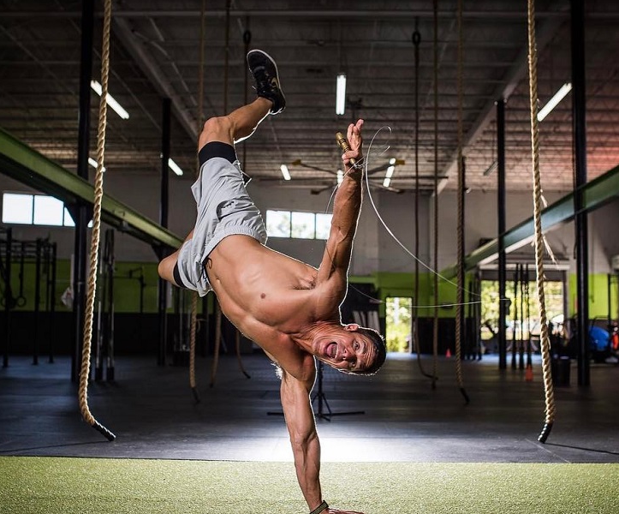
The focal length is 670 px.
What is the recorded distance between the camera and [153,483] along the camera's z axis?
3.25 metres

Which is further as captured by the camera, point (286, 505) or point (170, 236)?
point (170, 236)

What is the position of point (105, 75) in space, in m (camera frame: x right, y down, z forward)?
(-1.00, -0.89, 3.26)

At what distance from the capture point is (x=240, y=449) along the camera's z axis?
4304 mm

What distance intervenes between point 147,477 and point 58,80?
11542 mm

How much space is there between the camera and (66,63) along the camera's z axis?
11983 mm

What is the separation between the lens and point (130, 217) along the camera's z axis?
9.31m

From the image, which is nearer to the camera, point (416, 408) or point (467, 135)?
point (416, 408)

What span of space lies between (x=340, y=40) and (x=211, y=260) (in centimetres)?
913

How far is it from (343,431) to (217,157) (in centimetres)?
280

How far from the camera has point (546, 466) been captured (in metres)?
3.79

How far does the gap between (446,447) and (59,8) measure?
9251 mm

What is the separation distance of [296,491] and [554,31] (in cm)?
969

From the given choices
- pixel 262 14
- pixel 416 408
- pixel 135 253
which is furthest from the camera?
pixel 135 253

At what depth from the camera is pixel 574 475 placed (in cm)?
353

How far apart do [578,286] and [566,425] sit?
12.3 feet

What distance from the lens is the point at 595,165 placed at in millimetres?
19364

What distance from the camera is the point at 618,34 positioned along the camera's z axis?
36.8 ft

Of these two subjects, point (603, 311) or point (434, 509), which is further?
point (603, 311)

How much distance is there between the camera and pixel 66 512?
273 cm

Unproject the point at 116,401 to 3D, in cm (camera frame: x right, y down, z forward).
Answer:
(-200, 149, 685)

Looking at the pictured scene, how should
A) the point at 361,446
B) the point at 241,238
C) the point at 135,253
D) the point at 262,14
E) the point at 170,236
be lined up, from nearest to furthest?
the point at 241,238, the point at 361,446, the point at 262,14, the point at 170,236, the point at 135,253

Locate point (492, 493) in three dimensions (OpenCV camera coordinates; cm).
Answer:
(86, 111, 312)
